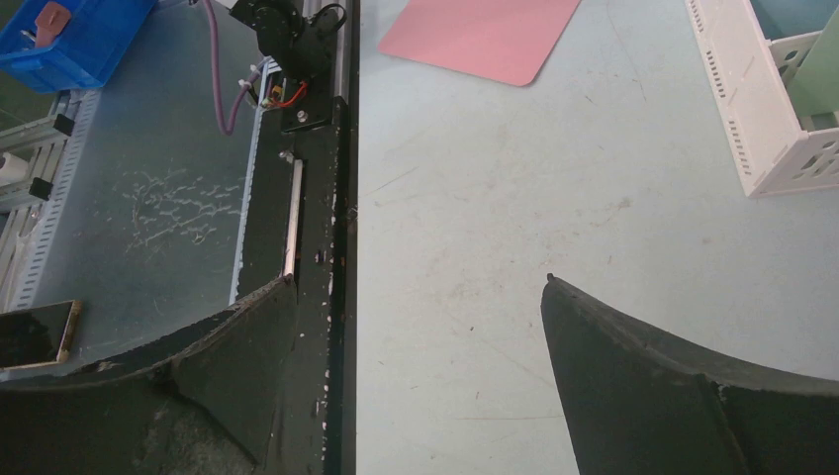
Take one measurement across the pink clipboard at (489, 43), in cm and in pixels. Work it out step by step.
Real size ≈ 22.4 cm
Opposite edges: (380, 43), (555, 43)
Apparent size = 555 - 380 = 175 px
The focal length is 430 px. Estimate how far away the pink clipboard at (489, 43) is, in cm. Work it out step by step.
Depth = focal length × real size / apparent size = 430 × 22.4 / 175 = 55.0 cm
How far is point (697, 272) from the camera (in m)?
0.35
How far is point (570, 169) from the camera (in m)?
0.41
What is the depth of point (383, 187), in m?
0.47
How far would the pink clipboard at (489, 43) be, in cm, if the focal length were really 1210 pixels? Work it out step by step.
Depth = focal length × real size / apparent size = 1210 × 22.4 / 175 = 154.9 cm
